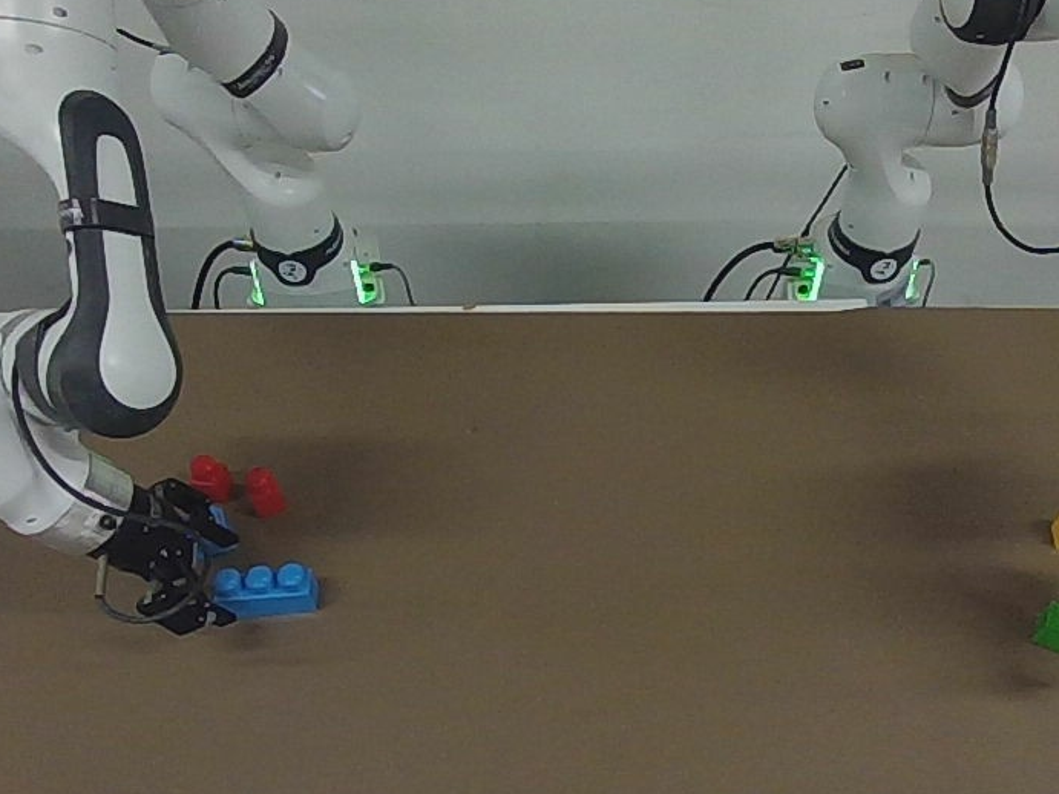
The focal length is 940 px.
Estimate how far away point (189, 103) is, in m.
1.10
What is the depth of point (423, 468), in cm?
109.0
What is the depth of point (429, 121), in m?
1.71
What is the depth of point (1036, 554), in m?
1.03
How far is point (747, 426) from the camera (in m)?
1.14
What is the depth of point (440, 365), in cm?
118.6
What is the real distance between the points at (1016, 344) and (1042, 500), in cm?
25.0
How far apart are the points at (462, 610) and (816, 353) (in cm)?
56.8
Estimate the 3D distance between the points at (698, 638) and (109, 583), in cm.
62.1
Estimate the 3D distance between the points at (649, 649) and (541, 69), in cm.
112.5
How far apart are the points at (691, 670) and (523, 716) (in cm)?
17.5
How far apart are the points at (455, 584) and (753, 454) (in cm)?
38.0
